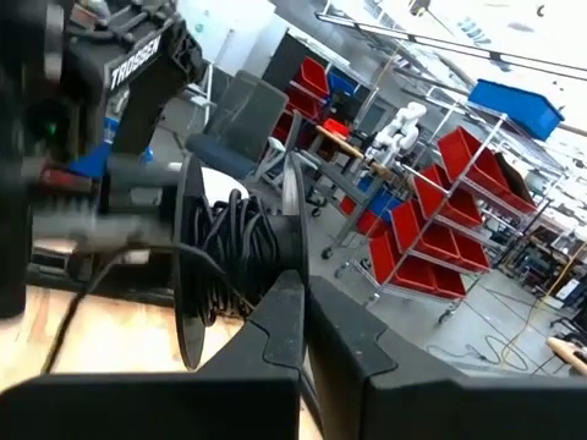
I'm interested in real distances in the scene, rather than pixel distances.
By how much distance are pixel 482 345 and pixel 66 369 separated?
13.747 ft

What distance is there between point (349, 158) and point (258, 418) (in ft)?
13.608

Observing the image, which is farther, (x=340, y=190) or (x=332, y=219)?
(x=332, y=219)

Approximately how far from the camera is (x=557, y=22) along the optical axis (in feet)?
13.099

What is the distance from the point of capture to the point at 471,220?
10.525 ft

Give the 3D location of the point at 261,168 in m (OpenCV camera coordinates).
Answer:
(-0.266, -0.416, 3.168)

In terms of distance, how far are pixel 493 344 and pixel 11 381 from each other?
451.5 centimetres

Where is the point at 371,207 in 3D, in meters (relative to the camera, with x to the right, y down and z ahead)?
(0.695, -0.116, 3.648)

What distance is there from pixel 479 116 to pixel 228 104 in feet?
6.298

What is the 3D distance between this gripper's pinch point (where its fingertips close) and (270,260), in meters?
0.016

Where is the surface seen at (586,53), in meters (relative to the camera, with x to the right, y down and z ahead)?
(2.696, -1.543, 3.824)

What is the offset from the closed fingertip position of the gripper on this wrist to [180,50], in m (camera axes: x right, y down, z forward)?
(-0.131, -0.210, 0.327)

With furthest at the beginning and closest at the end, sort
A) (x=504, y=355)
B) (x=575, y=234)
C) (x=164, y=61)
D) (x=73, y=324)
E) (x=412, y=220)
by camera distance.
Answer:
(x=575, y=234), (x=504, y=355), (x=412, y=220), (x=73, y=324), (x=164, y=61)

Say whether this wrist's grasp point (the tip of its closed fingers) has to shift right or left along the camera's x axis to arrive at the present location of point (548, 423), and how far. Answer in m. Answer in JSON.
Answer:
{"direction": "right", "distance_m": 0.021}

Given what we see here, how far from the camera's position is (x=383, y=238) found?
11.166 ft

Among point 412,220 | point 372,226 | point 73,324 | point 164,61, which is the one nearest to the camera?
point 164,61

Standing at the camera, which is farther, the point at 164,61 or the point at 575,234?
the point at 575,234

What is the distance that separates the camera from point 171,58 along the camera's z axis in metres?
0.428

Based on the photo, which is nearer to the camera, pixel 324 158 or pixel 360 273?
pixel 360 273

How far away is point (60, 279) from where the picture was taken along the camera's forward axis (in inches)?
22.95

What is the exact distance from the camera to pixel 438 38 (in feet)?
16.133

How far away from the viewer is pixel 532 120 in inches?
110.42

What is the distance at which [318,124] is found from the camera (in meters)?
4.339

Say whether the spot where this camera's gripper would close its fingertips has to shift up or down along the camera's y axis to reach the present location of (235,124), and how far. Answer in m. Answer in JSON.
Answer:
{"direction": "up", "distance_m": 0.762}

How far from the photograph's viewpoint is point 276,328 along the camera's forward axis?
0.235 ft

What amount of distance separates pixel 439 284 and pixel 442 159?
1116 mm

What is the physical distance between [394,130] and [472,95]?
64.5 cm
